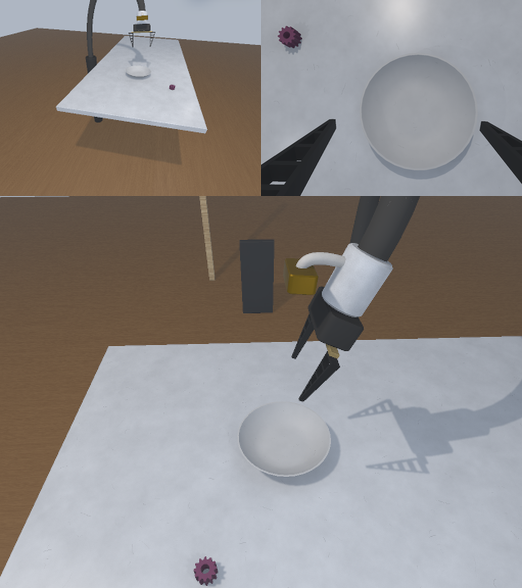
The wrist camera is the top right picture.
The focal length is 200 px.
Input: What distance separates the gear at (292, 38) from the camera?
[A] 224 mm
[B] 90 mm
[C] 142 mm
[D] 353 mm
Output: D
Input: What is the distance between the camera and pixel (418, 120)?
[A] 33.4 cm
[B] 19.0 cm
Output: A
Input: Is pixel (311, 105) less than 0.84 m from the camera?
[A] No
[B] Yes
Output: B
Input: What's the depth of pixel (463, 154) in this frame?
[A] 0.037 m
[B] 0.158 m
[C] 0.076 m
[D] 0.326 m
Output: D
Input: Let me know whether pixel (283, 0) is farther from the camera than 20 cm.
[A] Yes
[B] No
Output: A
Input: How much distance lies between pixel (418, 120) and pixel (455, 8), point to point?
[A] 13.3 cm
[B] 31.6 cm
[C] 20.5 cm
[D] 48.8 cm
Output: C
